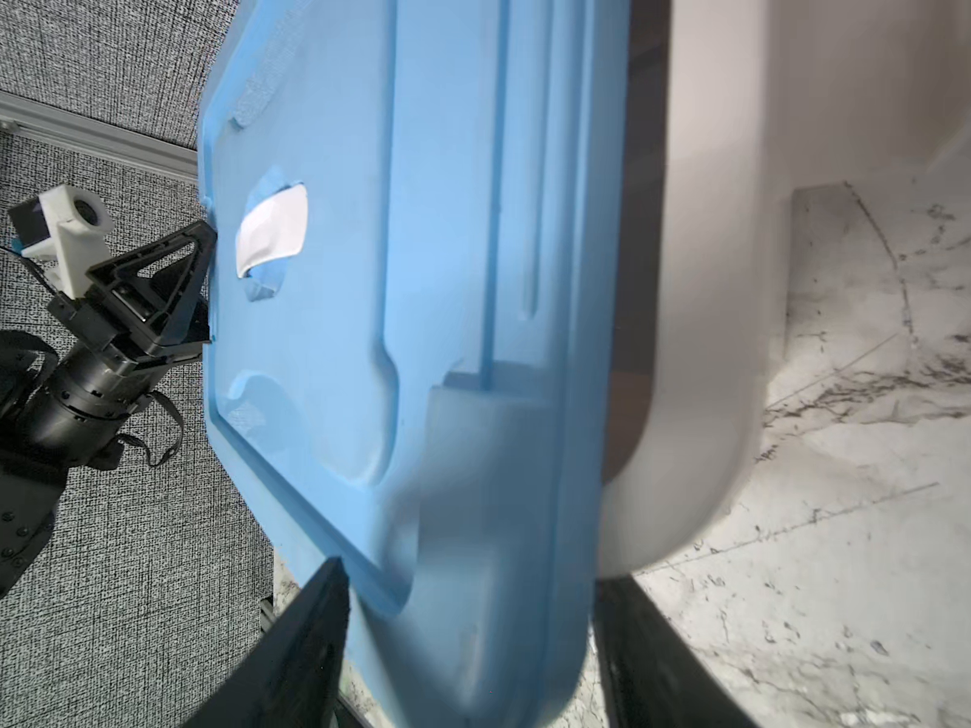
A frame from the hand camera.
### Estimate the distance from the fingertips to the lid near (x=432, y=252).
70 millimeters

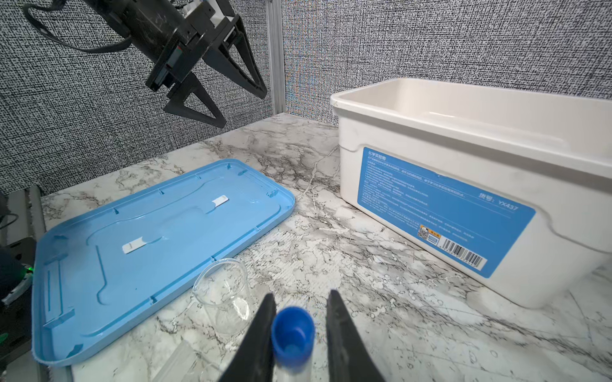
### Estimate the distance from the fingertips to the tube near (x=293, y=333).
18 millimeters

